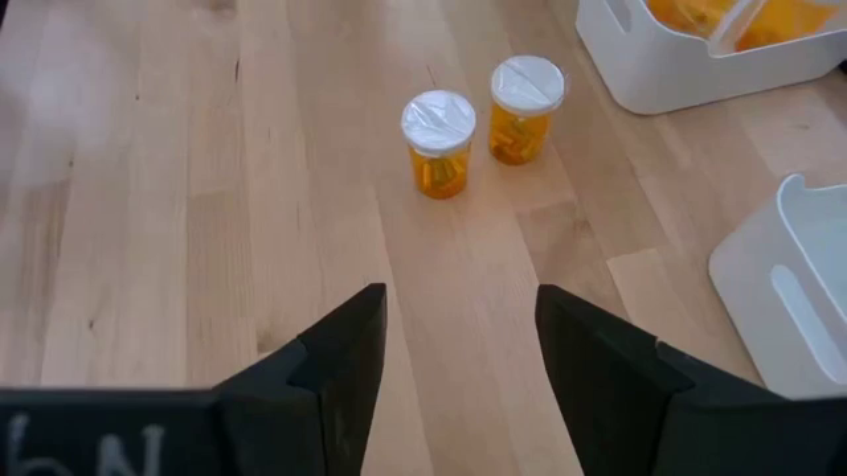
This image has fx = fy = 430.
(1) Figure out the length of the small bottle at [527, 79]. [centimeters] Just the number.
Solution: 7.1
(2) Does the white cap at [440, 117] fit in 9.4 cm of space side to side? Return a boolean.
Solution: true
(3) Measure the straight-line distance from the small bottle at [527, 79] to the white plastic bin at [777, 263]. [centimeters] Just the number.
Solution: 16.9
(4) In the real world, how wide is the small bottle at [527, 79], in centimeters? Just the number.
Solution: 4.1
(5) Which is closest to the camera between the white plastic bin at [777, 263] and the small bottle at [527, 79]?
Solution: white plastic bin
